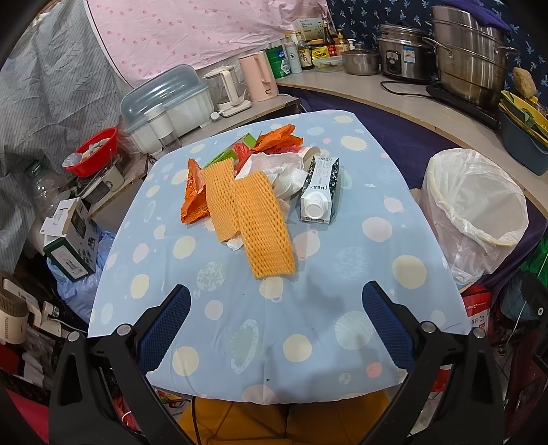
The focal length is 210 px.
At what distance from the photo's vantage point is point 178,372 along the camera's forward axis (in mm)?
211

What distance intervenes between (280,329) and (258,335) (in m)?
0.03

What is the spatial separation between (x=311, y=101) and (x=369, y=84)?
0.30 m

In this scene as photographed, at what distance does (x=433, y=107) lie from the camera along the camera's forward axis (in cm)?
42.7

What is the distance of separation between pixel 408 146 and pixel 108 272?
0.92 meters

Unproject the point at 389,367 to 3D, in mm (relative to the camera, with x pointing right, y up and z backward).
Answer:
(128, -163, -168)

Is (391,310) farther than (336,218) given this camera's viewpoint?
No

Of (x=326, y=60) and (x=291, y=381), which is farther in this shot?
(x=326, y=60)

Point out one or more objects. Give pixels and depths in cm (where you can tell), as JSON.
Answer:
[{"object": "pink dotted sheet", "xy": [178, 31]}, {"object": "blue spotted tabletop", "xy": [274, 325], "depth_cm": 23.7}]

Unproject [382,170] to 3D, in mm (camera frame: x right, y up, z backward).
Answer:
(210, 101, -365)

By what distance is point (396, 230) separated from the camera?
0.919 feet

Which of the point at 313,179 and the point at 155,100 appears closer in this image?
the point at 313,179

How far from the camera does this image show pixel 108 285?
33.5cm

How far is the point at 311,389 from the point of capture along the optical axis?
176 millimetres

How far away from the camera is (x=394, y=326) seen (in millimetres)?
71

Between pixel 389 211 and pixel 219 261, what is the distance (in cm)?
28.1

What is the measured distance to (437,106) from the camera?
1.416 ft

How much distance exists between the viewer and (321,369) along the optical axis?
7.48 inches
